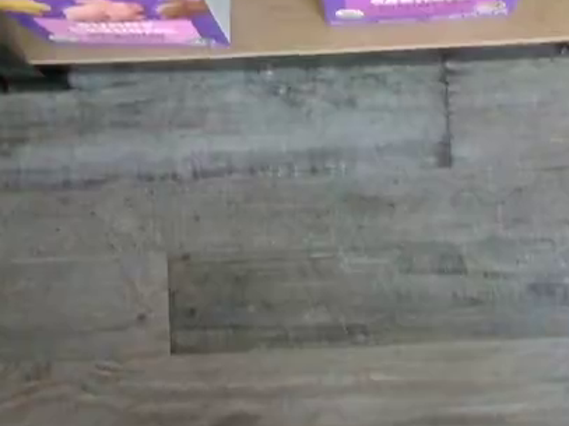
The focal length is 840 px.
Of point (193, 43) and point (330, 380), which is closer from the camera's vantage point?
point (193, 43)

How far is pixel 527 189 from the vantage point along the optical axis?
68.2 centimetres

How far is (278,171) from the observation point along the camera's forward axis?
706mm

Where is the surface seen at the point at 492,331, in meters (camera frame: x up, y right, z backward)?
(-0.095, 0.167, -0.673)

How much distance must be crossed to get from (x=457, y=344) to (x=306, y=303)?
126 mm

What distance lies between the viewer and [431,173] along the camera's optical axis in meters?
0.69

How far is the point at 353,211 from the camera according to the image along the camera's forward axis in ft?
2.28

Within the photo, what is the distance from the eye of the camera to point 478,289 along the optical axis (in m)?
0.68

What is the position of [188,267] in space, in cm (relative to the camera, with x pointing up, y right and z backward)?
(-4.6, -8.1, -70.5)

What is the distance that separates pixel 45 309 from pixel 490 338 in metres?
0.37

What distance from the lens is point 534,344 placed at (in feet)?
2.19

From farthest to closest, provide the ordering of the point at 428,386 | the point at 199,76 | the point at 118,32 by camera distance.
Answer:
the point at 199,76 > the point at 428,386 > the point at 118,32

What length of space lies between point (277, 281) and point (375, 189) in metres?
0.11

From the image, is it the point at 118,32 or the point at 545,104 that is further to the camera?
the point at 545,104

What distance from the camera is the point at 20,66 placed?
0.67m

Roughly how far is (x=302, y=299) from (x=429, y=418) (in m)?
0.14

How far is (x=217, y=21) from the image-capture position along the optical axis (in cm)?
58.3

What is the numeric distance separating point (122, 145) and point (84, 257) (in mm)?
100

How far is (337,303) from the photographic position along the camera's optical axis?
2.258 feet

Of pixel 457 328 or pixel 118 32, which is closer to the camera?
pixel 118 32

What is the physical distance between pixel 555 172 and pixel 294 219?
21.7 centimetres

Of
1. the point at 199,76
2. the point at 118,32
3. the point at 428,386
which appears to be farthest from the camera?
the point at 199,76

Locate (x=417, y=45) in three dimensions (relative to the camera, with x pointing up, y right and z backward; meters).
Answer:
(0.128, 0.101, -0.641)
